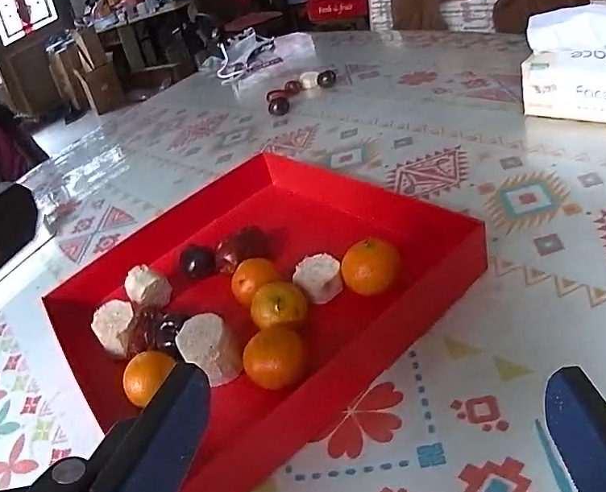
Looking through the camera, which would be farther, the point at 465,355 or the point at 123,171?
the point at 123,171

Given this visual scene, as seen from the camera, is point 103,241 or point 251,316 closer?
point 251,316

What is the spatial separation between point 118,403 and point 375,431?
165mm

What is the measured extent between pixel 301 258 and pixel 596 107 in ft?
0.992

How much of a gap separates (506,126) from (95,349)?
413mm

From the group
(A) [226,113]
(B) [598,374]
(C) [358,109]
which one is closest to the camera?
(B) [598,374]

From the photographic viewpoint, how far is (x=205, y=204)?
1.395 ft

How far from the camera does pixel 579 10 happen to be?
378mm

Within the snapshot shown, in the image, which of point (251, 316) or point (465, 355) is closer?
point (465, 355)

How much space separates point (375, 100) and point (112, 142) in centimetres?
43.8

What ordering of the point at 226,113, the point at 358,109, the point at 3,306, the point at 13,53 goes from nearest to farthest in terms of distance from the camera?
the point at 3,306 → the point at 358,109 → the point at 226,113 → the point at 13,53

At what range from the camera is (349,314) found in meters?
0.298

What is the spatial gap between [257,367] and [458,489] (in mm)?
118

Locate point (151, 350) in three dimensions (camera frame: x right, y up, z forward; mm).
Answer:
(-90, -61, 278)

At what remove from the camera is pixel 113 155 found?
2.286 ft

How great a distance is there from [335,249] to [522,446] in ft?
0.643

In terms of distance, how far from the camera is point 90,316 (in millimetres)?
375

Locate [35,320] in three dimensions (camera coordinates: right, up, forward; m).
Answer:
(-0.245, -0.068, 0.401)

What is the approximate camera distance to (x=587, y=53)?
1.261 feet

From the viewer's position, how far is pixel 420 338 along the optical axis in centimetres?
26.9

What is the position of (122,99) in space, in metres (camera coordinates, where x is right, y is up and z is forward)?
(-1.702, 1.323, 4.226)

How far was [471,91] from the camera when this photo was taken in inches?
20.84

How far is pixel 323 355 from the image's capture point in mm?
277
